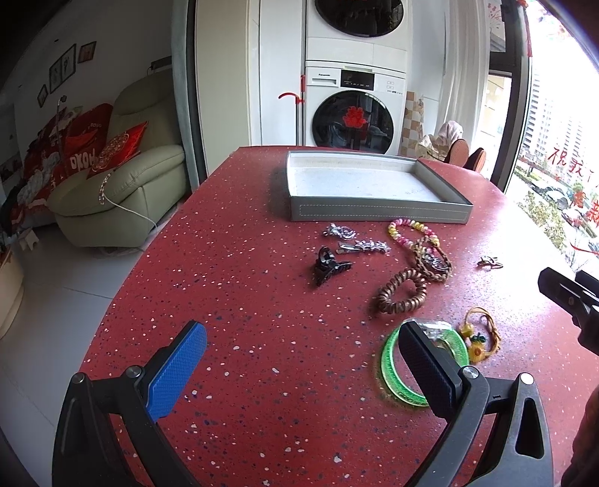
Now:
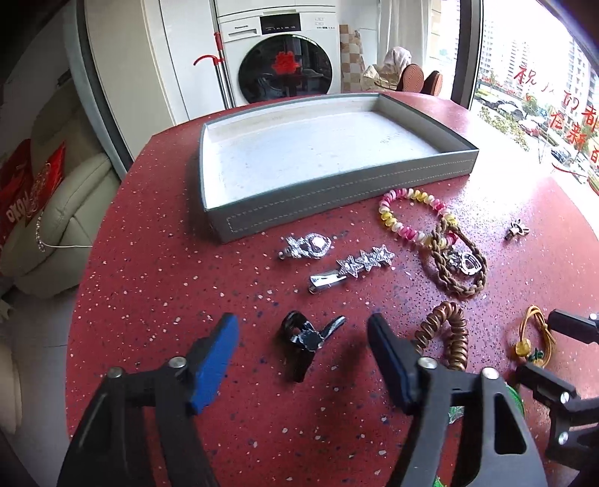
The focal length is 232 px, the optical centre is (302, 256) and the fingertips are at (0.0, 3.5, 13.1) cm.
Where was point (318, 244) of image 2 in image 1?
[348, 232]
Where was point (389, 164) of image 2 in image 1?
[404, 200]
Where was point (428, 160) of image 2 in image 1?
[431, 204]
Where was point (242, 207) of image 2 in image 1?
[311, 201]
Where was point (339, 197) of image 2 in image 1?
[366, 213]
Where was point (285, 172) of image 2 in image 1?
[338, 194]
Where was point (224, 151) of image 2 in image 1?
[298, 174]
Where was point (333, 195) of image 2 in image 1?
[363, 211]
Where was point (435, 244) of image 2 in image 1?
[416, 247]
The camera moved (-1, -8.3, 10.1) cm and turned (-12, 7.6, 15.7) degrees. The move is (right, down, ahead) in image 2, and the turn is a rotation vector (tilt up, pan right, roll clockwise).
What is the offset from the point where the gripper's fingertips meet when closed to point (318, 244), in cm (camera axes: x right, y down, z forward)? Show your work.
In image 1: (348, 232)
Lens distortion: small
With the camera's turn undone = (348, 232) rotated by (12, -7.6, -15.7) degrees = (303, 174)
Disparity in y = 174 - 244 = -70 px
Pixels from centre = 174 - 256 = -82 px
Depth = (focal length * move down - pixels from centre * move ahead) / disparity = (232 * (-8.3) - (-82) * 10.1) / (-70) = (-1925.6 - (-828.2)) / (-70) = -1097.4 / (-70) = 15.7 cm
Right of the camera = (x - centre x) * depth / focal length = (318 - 302) * 15.7 / 232 = 1.1 cm
Down from the camera = (y - centre y) * depth / focal length = (244 - 256) * 15.7 / 232 = -0.8 cm
From the fingertips = (right, down, depth) - fingertips = (1.1, -0.8, 15.7) - (0.0, 3.5, 13.1) = (1.1, -4.3, 2.6) cm
Between the fingers? no
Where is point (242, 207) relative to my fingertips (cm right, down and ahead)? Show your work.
In image 1: (311, 201)
Lens distortion: small
With the camera's turn undone = (311, 201) rotated by (12, -7.6, -15.7) degrees = (256, 150)
Disparity in y = 150 - 207 = -57 px
Pixels from centre = 150 - 256 = -106 px
Depth = (focal length * move down - pixels from centre * move ahead) / disparity = (232 * (-8.3) - (-106) * 10.1) / (-57) = (-1925.6 - (-1070.6)) / (-57) = -855 / (-57) = 15.0 cm
Right of the camera ≈ -4.1 cm
Down from the camera ≈ -3.3 cm
From the fingertips = (right, down, depth) - fingertips = (-4.1, -3.3, 15.0) - (0.0, 3.5, 13.1) = (-4.1, -6.8, 1.9) cm
Between the fingers? no
